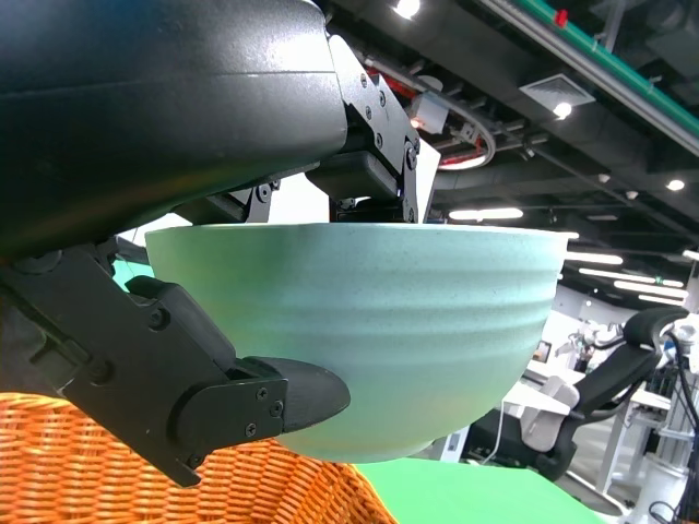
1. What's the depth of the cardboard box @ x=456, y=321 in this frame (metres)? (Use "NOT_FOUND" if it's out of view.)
NOT_FOUND
2. If I'm looking through this camera, how far away is the bowl @ x=382, y=329 (metres)? (Use "NOT_FOUND" if it's out of view.)
0.11 m
3. i need the depth for the spot at x=599, y=302
[metres]
5.92 m
4. Is the spot at x=546, y=32 less than 7 m away from where the picture was taken?
Yes
